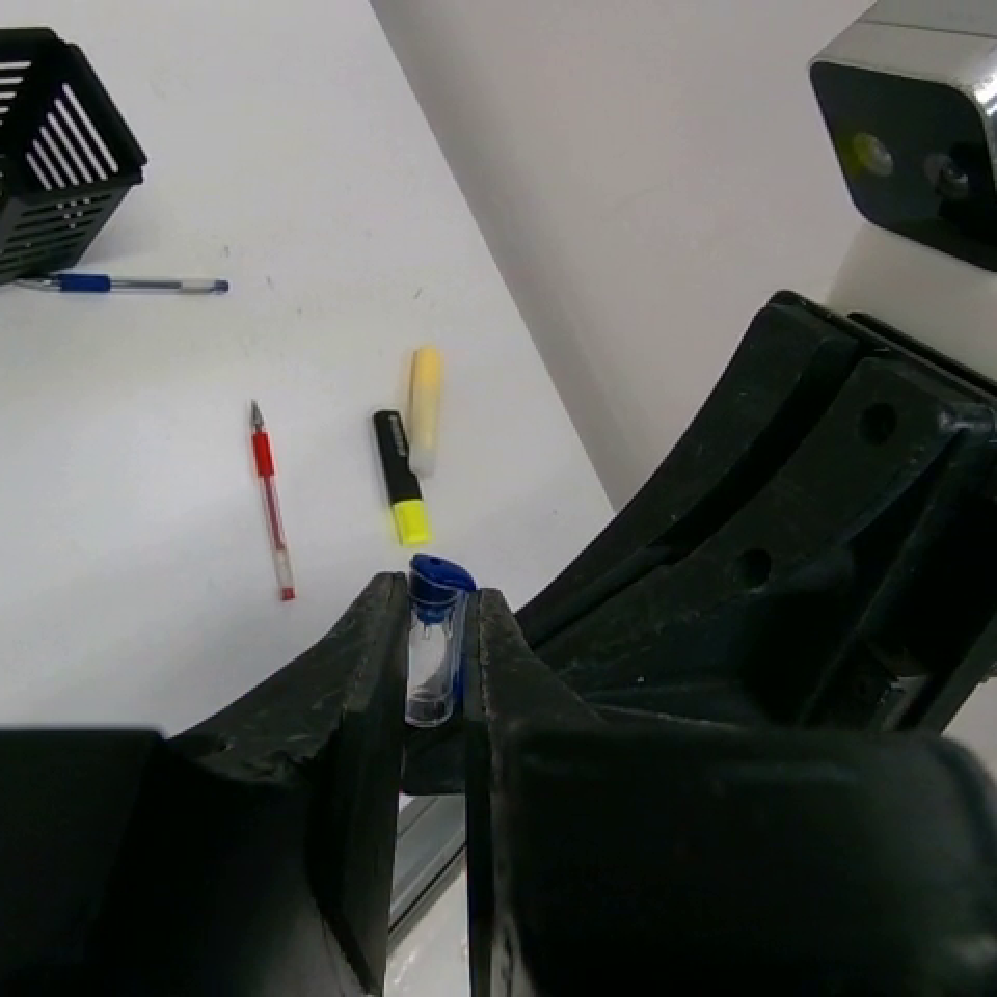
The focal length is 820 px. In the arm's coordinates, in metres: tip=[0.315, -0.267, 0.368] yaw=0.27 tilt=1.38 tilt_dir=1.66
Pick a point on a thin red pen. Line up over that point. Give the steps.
Thin red pen: at (264, 462)
Spot straight below the gripper: (436, 596)
Offset right in the image ~ 0.133 m (as if seen from straight overhead; perspective puts the point's pixel left of the landing spot)
Offset up in the image ~ 0.205 m
Image right, in the arm's axes = (cos(yaw), sin(yaw)) = (cos(0.27), sin(0.27)) = (0.964, 0.267)
Image up, in the arm's axes = (-sin(yaw), cos(yaw)) = (-0.267, 0.964)
Move = offset right * image right + offset up * image up = 0.133 * (0.964, 0.267) + 0.205 * (-0.267, 0.964) = (0.073, 0.233) m
Target = tip + move = (0.315, -0.267) + (0.073, 0.233) = (0.388, -0.034) m
Length of the move = sqrt(0.073**2 + 0.233**2) = 0.244 m
Lined up before the move (within 0.02 m)? 0.244 >= 0.02, so no
